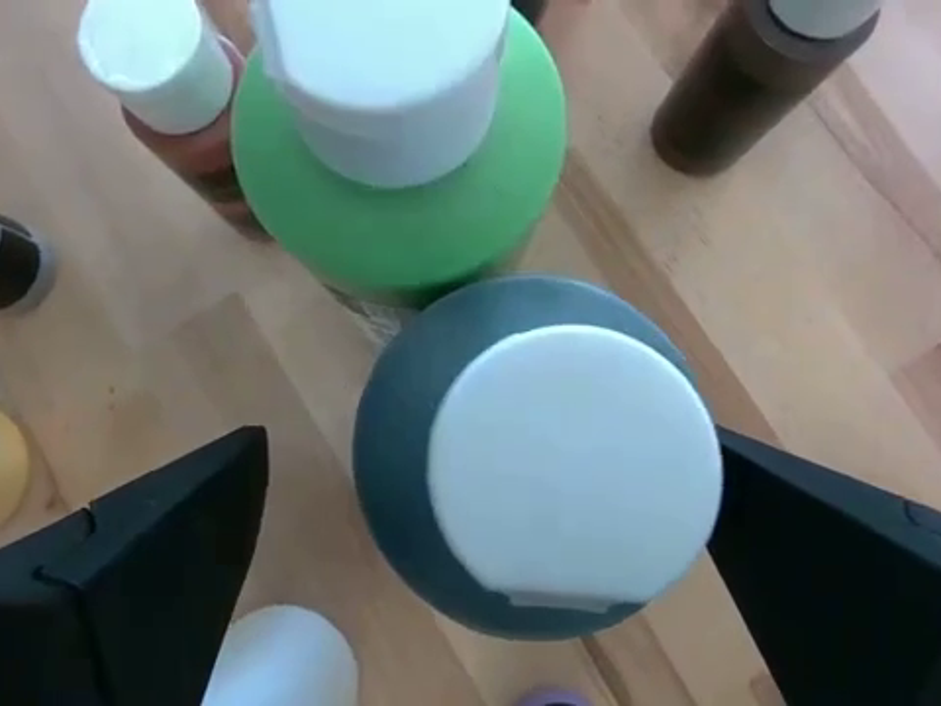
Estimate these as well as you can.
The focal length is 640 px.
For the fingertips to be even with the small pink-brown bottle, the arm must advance 49 mm.
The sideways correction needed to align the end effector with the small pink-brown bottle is 68 mm left.
